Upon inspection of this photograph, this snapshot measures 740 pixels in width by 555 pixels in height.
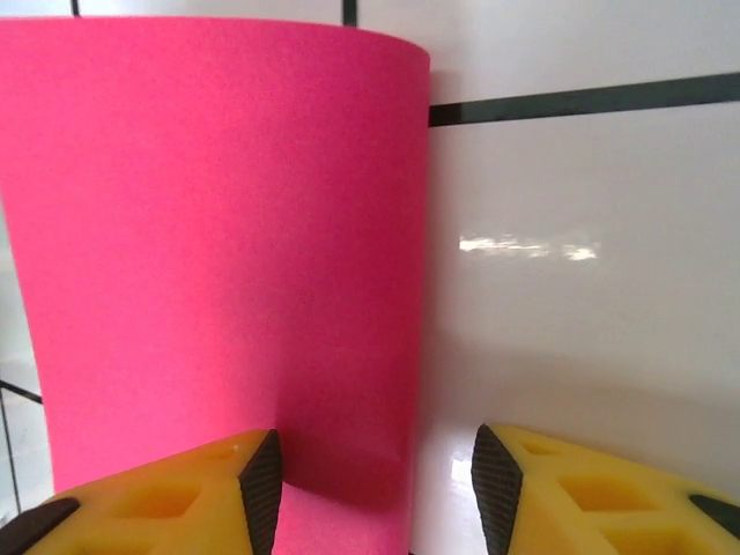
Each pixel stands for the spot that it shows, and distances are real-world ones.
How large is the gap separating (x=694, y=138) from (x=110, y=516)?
0.100 metres

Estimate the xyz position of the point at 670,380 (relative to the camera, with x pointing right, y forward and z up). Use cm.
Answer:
(4.9, 7.4, -1.6)

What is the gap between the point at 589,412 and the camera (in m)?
0.082

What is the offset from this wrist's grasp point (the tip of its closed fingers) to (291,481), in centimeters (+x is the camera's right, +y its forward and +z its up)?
(-1.9, 0.5, -0.9)

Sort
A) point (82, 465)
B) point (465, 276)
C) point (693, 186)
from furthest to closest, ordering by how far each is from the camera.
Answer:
point (82, 465)
point (465, 276)
point (693, 186)

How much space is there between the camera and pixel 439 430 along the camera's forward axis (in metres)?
0.098

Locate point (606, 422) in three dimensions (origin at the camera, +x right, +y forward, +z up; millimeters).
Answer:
(42, 81, -25)

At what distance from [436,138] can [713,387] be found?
63 millimetres

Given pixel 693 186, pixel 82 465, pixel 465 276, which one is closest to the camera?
pixel 693 186

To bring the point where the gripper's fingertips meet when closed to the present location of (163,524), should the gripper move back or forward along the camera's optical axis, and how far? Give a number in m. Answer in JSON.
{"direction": "back", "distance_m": 0.034}

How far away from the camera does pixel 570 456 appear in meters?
0.074

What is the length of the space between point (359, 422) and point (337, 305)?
0.025 m

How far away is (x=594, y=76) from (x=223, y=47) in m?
0.060

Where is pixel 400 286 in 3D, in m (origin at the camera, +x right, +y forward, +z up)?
(0.006, 0.085, -0.001)

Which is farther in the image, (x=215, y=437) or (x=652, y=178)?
(x=215, y=437)

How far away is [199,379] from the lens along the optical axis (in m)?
0.096

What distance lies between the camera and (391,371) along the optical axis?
8.9 centimetres

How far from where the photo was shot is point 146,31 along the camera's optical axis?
2.95 inches

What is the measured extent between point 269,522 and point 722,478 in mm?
79

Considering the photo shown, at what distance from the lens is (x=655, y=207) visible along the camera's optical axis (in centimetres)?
7.2

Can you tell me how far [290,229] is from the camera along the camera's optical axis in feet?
0.264

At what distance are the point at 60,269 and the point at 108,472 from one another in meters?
0.053

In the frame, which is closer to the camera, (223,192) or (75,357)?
(223,192)

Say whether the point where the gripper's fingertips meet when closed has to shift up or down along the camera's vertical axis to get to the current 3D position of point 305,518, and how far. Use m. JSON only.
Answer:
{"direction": "down", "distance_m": 0.017}

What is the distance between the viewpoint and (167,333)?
96 millimetres

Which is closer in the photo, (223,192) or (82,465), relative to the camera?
(223,192)

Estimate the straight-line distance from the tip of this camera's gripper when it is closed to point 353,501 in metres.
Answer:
0.014
